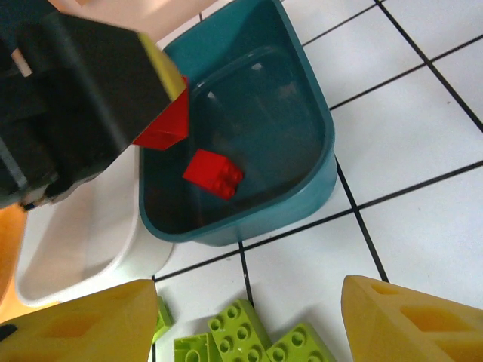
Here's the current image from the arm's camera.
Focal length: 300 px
What distance separates the teal tray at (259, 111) from the camera? About 0.311 m.
Where's the teal tray relative to the claw, left or right? Right.
Find the offset of the lime green brick at (240, 335) from the fingertip point, expressed in the gripper frame. Left by 0.003 m, then down by 0.114 m, then forward by 0.070 m.
